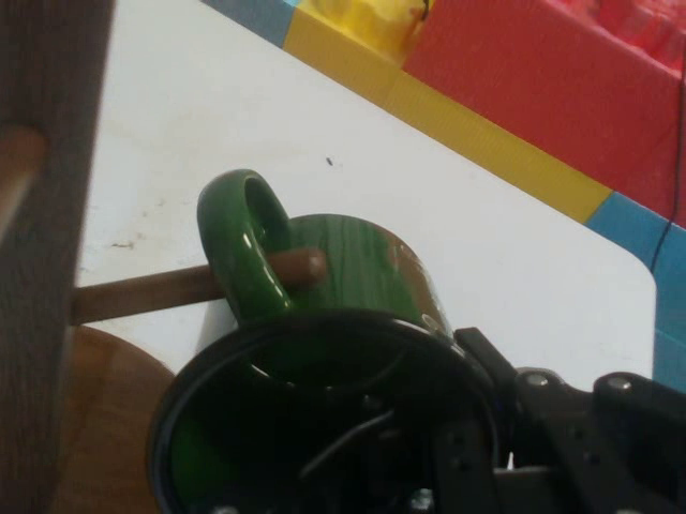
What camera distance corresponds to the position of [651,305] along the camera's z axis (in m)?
0.498

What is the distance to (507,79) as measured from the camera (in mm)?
735

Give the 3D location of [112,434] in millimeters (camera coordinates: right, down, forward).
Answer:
(-98, 76, 277)

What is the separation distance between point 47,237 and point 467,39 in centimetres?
66.5

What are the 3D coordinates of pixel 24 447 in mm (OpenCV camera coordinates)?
(-95, 57, 195)

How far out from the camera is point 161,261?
359 mm

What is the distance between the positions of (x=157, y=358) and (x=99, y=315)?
0.170 meters

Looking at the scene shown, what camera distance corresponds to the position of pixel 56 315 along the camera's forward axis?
0.151 metres

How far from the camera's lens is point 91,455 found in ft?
0.880

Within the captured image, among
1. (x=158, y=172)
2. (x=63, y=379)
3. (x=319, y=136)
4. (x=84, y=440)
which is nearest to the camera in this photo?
(x=63, y=379)

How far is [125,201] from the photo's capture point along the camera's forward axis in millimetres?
376

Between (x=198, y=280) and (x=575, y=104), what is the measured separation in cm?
66.7

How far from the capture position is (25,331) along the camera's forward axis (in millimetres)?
154

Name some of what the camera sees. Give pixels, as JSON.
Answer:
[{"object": "mug", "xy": [359, 273]}]

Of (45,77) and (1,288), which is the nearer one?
(45,77)

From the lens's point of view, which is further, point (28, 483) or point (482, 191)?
point (482, 191)

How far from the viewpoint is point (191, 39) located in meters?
0.499
